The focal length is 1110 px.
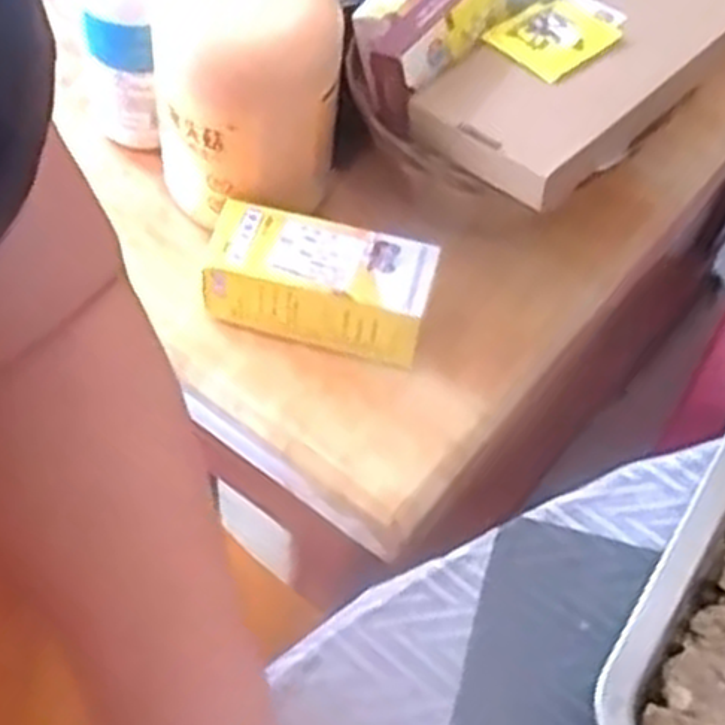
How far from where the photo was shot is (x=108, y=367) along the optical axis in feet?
1.16

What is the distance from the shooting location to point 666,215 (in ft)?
2.49

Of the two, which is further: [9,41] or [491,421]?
[491,421]

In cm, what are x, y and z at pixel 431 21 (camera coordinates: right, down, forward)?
(4.0, -20.1, 66.7)

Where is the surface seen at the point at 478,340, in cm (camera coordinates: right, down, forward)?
(7.2, -1.3, 71.2)

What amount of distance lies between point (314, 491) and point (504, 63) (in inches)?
11.02

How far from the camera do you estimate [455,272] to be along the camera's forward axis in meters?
0.74

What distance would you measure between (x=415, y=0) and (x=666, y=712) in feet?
1.46

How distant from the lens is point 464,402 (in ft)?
2.23

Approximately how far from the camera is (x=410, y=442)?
65.7cm

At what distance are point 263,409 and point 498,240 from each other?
0.21m

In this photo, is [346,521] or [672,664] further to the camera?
[346,521]

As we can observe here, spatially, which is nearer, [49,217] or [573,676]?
[49,217]

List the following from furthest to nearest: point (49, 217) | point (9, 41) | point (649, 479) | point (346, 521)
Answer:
point (346, 521), point (649, 479), point (49, 217), point (9, 41)

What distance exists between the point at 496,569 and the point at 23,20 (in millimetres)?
295

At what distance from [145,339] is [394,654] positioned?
0.17 meters

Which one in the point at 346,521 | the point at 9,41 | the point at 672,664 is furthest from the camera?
the point at 346,521

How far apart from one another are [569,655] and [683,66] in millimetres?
371

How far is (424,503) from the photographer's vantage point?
64.6 cm

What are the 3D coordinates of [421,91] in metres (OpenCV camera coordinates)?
(0.033, -0.158, 0.657)

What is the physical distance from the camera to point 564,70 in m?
0.68

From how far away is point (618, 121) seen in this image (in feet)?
2.10

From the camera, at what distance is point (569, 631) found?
459 mm
